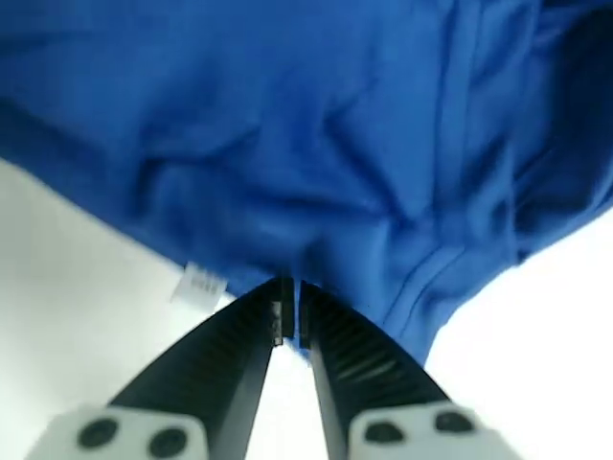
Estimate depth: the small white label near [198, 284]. 15.5 centimetres
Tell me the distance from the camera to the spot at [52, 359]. 17.5 centimetres
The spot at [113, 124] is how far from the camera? 13.1 centimetres
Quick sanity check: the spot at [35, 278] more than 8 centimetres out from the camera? Yes
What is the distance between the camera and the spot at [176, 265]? 15.1 centimetres
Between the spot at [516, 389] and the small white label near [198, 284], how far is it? 13.1 centimetres
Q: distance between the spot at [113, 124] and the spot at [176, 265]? 5.0 centimetres
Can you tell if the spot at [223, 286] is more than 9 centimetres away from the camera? Yes
